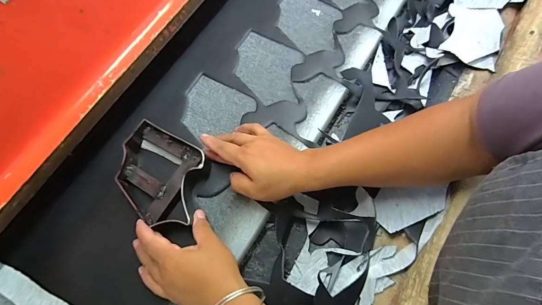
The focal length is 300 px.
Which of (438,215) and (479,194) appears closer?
(479,194)

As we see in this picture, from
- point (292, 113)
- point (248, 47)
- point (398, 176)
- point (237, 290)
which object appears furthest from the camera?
point (248, 47)

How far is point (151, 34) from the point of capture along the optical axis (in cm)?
43.2

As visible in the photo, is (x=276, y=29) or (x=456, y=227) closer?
(x=456, y=227)

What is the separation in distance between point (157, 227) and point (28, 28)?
0.248 meters

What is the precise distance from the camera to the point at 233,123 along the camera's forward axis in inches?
17.86

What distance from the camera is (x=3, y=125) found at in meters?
0.340

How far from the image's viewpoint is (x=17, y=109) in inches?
13.59

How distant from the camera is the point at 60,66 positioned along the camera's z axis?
368 millimetres

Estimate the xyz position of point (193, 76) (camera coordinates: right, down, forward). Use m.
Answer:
(-0.120, -0.120, 0.485)

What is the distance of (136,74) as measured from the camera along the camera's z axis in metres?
0.438

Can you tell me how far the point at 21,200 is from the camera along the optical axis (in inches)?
14.94

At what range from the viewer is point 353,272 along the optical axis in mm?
369

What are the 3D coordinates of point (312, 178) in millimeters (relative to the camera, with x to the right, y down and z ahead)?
(51, 31, 352)

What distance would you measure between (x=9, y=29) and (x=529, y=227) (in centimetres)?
47.3

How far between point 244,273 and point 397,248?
0.210m

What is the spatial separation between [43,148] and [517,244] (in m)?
0.481

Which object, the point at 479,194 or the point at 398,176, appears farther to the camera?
the point at 398,176

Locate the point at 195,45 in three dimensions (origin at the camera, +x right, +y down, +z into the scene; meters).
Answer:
(-0.122, -0.177, 0.509)

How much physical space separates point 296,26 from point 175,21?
190 mm

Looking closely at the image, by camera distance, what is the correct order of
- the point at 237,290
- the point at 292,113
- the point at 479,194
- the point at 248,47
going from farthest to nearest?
the point at 248,47 → the point at 292,113 → the point at 237,290 → the point at 479,194

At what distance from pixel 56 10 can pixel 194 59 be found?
0.188m

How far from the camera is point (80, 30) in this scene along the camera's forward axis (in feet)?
1.214
